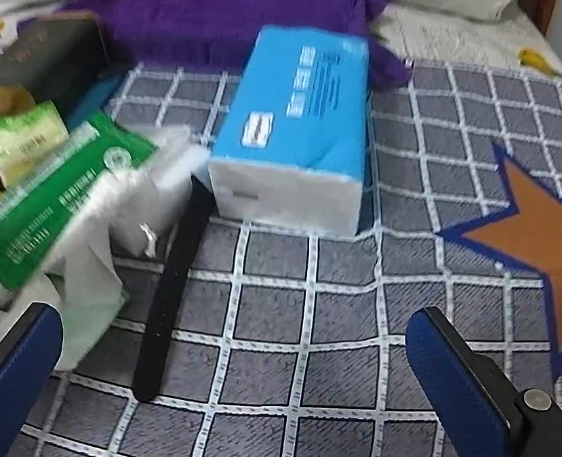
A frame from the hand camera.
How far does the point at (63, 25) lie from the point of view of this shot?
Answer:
31.2 cm
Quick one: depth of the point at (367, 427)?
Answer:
18.5 cm
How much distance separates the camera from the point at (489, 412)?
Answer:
7.0 cm
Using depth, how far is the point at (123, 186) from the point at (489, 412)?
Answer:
18.4 cm
